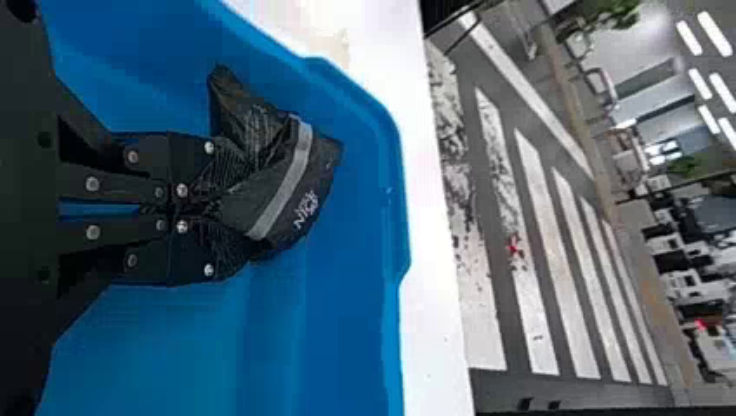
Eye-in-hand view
**Depth of point <665, 371> from the viewer (centimetres)? Digits only.**
489

**Farther one, point <190, 73> or point <651, 85>?**
point <651, 85>

**Estimate the distance between the camera and point <243, 47>. In centimetres, please. Digits only.**
21

**Tell me the distance from the viewpoint to point <532, 389>. In centimetres, please. Digits only.**
205

